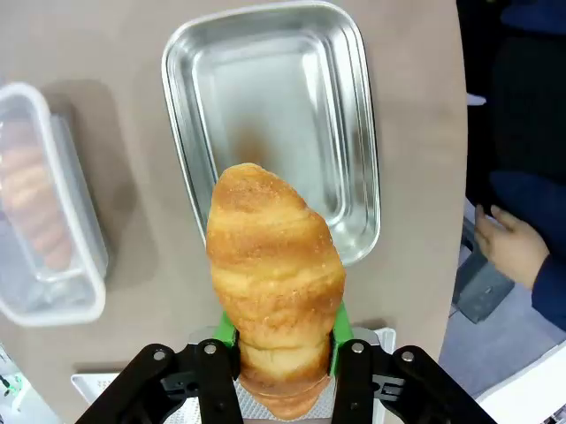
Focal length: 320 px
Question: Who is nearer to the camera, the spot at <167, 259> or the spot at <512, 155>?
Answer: the spot at <167, 259>

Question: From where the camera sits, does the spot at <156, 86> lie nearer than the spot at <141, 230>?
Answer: yep

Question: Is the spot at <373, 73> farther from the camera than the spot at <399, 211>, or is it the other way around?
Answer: the spot at <399, 211>

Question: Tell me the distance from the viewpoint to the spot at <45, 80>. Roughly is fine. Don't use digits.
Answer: two hundred three millimetres

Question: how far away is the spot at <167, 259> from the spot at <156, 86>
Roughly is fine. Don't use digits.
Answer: one hundred fifty-one millimetres

